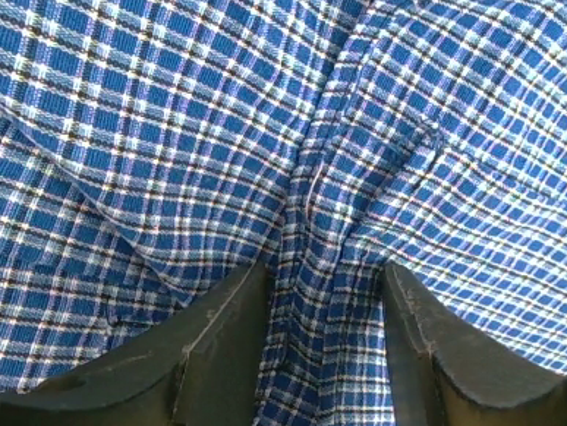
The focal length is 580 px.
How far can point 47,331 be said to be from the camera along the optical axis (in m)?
0.130

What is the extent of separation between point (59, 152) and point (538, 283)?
0.131 m

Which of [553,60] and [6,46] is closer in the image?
[6,46]

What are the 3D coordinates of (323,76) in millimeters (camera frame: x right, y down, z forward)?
(10, -32, 136)

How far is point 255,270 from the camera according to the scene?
0.138 meters

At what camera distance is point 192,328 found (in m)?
0.108

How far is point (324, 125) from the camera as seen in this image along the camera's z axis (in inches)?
5.46

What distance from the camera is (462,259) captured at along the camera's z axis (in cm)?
15.5

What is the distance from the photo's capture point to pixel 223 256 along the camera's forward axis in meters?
0.139

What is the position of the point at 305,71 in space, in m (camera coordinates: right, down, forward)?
(0.005, -0.033, 0.133)

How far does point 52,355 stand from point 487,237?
0.365ft

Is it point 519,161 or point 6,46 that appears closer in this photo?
point 6,46

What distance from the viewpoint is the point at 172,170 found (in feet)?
0.418

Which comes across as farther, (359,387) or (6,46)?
(359,387)

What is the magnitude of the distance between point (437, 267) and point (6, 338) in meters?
0.105

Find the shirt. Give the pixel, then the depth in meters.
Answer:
(501, 73), 0.141 meters

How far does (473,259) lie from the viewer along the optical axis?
0.156m
